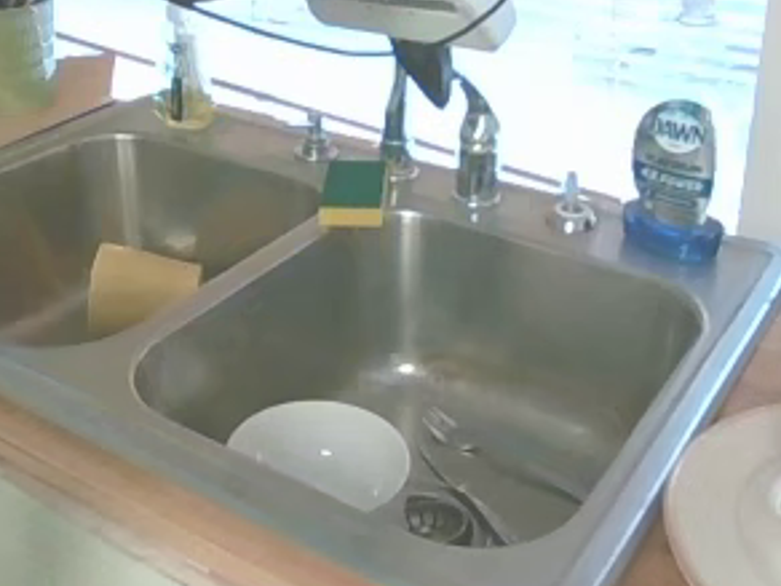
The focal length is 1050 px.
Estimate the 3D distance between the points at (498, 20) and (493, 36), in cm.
1.4
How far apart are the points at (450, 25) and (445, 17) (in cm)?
0.8
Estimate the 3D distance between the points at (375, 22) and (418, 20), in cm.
5.2
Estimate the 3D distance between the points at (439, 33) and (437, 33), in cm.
0.3
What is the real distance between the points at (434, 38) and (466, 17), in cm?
5.4
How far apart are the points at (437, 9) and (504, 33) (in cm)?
5.7
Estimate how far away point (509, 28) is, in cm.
83.8
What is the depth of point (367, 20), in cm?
90.6
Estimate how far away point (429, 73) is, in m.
0.930
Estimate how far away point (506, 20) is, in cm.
83.3
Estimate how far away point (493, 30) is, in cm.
82.4
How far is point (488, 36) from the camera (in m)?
0.824
